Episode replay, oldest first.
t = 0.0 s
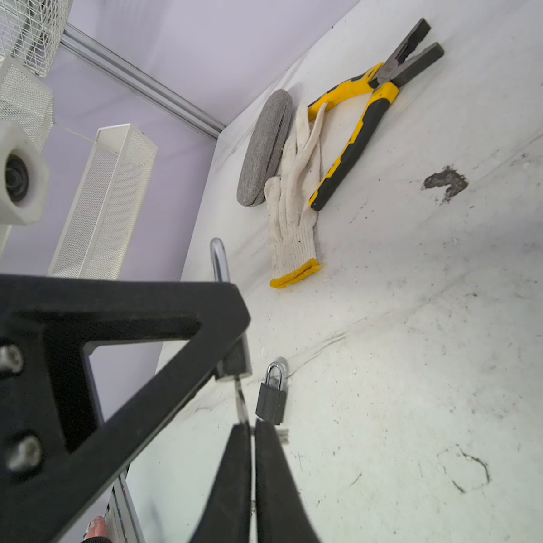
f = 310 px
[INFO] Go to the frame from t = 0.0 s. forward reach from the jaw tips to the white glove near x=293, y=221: 0.257m
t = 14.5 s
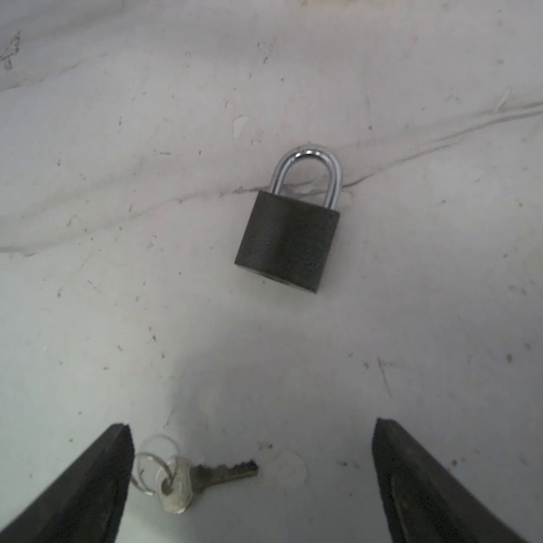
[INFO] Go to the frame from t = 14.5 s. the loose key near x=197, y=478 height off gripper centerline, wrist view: down 0.029m
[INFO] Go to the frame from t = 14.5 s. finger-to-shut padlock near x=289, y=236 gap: 0.063m
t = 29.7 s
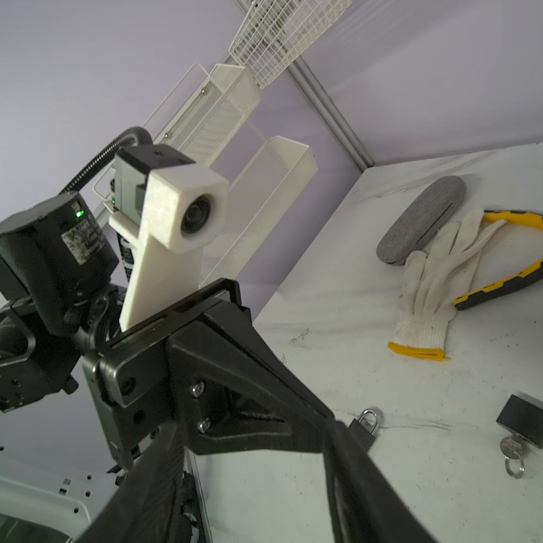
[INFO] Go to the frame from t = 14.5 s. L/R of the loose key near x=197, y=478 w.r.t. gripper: left
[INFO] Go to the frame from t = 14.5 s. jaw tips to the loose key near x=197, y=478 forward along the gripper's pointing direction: 0.005m
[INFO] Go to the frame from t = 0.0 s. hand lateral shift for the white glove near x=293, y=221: right 0.052m
